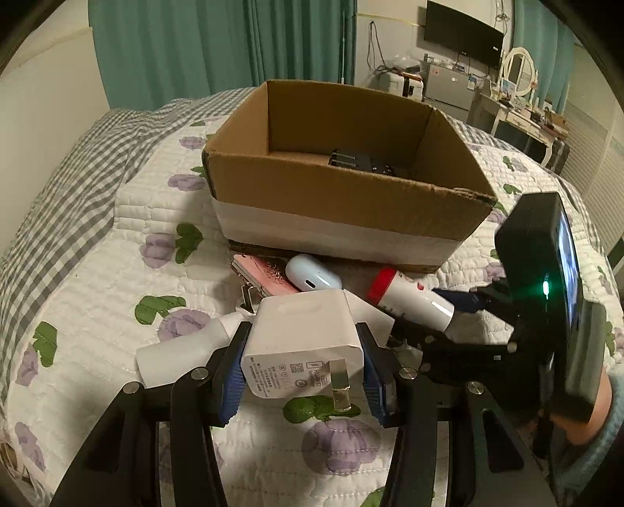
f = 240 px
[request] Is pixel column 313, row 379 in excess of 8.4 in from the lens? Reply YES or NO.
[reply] NO.
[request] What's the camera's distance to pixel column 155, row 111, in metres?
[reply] 0.493
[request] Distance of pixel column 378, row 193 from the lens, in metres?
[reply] 0.139
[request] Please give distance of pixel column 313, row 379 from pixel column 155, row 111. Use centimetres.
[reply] 77.7
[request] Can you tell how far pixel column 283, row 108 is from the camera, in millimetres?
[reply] 256
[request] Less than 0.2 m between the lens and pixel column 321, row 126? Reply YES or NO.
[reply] NO.
